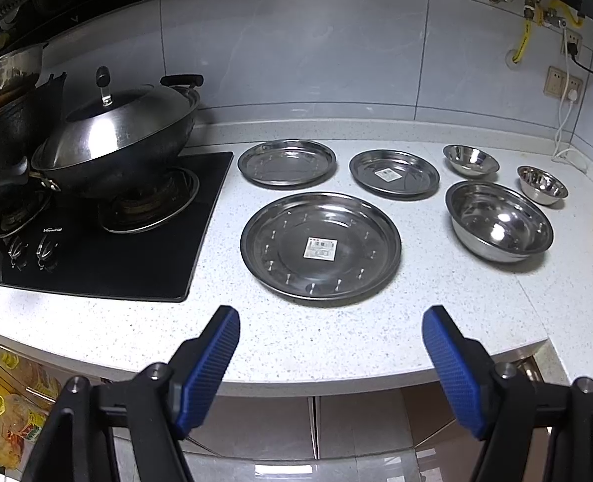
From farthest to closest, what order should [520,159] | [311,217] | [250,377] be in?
[520,159]
[311,217]
[250,377]

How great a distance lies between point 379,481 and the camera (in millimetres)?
761

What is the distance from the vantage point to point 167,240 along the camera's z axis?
0.462m

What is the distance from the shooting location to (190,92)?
53.1 centimetres

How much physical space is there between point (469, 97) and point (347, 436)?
1.088m

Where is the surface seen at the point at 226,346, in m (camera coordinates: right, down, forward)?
(-0.025, 0.037, 0.101)

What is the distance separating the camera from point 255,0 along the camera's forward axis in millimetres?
484

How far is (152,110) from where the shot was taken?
41.9 cm

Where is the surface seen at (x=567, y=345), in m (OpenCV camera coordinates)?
(0.365, 0.154, 0.280)

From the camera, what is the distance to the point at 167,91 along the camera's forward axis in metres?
0.471

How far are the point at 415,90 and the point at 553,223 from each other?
0.436 meters

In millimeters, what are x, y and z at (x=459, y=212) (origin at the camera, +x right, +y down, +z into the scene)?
(263, -44, 446)

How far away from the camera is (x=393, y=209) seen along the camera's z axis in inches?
19.77

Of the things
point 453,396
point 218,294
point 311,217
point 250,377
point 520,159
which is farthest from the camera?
point 520,159

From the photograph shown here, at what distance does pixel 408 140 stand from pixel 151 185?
58.5cm

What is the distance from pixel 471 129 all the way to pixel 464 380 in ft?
2.546

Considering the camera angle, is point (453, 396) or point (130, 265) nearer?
point (453, 396)

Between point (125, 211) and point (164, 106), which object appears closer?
point (164, 106)

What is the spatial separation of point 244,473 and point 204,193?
909mm

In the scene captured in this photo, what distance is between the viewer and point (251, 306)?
1.234 ft

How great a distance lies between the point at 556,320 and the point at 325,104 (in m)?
0.634

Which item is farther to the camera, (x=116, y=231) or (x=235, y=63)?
(x=235, y=63)

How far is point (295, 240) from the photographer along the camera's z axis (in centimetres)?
43.8
